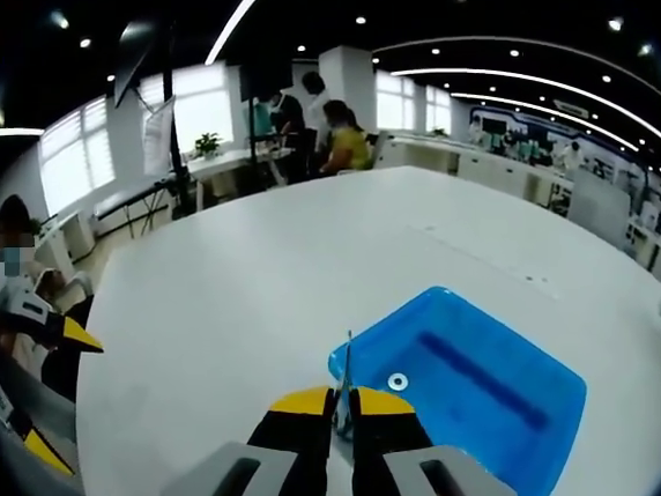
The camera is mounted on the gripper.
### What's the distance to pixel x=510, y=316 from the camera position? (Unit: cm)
about 21.9 centimeters

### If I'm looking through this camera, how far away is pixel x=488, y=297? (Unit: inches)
about 9.9 inches

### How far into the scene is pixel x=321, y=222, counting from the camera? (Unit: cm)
about 46.4 centimeters

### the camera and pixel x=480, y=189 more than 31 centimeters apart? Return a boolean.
true

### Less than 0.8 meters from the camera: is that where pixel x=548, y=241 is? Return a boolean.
true

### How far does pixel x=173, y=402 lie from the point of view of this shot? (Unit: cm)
about 14.9 centimeters

